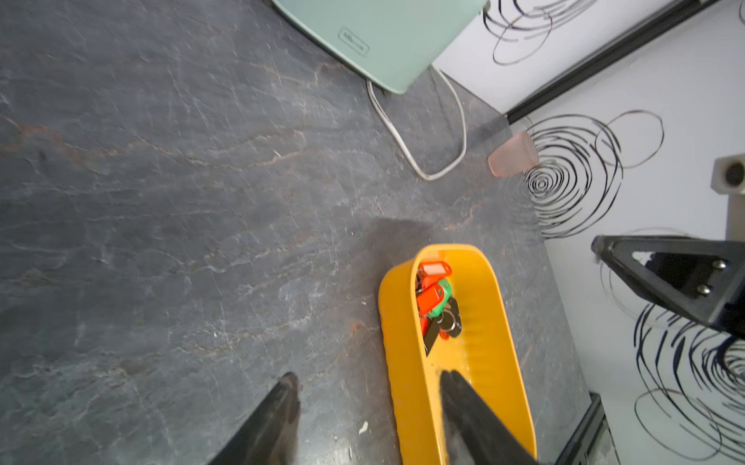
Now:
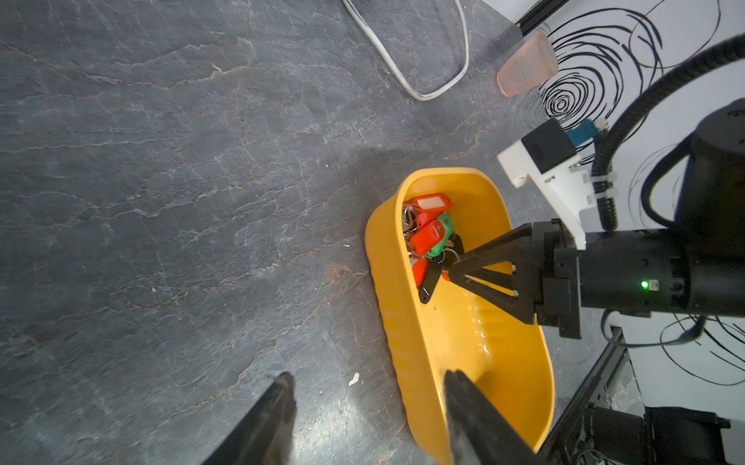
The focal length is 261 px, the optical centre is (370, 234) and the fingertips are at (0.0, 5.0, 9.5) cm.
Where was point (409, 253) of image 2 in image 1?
[417, 309]
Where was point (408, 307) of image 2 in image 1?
[415, 356]
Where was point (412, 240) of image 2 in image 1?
[417, 301]
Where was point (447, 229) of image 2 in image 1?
[446, 293]
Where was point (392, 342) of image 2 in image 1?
[395, 393]
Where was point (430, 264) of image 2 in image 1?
[431, 323]
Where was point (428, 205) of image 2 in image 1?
[431, 270]
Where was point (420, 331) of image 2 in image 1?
[423, 377]
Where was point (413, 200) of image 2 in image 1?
[420, 266]
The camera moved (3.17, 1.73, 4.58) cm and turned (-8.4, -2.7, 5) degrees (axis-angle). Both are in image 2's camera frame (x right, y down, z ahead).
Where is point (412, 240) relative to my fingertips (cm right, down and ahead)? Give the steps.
In image 1: (417, 301)
Lens distortion: small
Corrected for the turn = (417, 301) rotated by (8.4, 2.7, -5) degrees = (432, 257)
Shift in x = 432 - 412 = 20 px
Pixels from centre = 432 - 370 = 62 px
Depth = (focal length * move right - pixels from centre * move ahead) / shift = (261 * 3.17 - 62 * 4.58) / 20 = (827.37 - 283.96) / 20 = 543.41 / 20 = 27.2 cm
Right of the camera = (x - centre x) * depth / focal length = (412 - 370) * 27.2 / 261 = 4.4 cm
Down from the camera = (y - centre y) * depth / focal length = (240 - 234) * 27.2 / 261 = 0.6 cm
From the fingertips = (right, down, depth) - fingertips = (4.4, 0.6, 27.2) - (0.0, 5.0, 9.5) = (4.4, -4.4, 17.7) cm
Between the fingers? no
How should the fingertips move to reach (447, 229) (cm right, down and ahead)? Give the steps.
In image 1: (446, 293)
Lens distortion: small, but non-square pixels can throw off triangulation
Estimated depth ~ 28.8 cm
Right of the camera = (x - centre x) * depth / focal length = (447 - 370) * 28.8 / 261 = 8.5 cm
Down from the camera = (y - centre y) * depth / focal length = (229 - 234) * 28.8 / 261 = -0.6 cm
From the fingertips = (right, down, depth) - fingertips = (8.5, -0.6, 28.8) - (0.0, 5.0, 9.5) = (8.5, -5.6, 19.3) cm
Between the fingers? no
